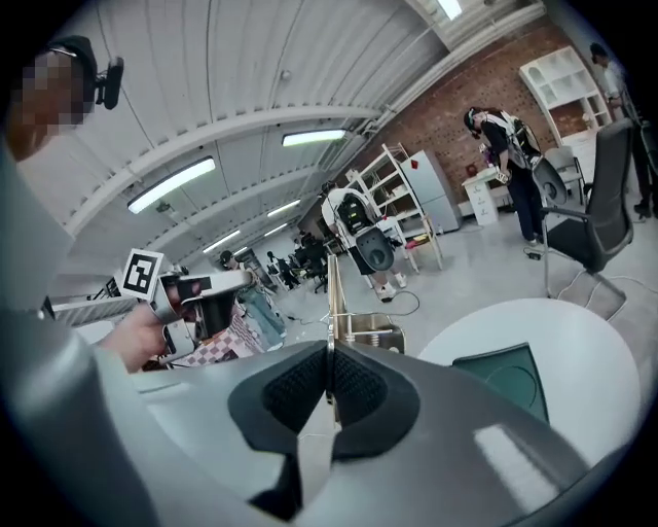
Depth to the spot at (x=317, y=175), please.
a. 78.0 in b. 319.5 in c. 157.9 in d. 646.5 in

c. 157.9 in

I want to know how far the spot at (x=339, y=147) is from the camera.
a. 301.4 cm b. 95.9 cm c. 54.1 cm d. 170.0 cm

a. 301.4 cm

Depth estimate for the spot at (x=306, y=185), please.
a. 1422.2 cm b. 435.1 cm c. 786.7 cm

b. 435.1 cm

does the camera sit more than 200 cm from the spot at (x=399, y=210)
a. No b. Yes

b. Yes

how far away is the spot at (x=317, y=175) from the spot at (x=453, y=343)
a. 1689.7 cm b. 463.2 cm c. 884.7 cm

b. 463.2 cm

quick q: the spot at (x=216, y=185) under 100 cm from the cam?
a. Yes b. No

b. No

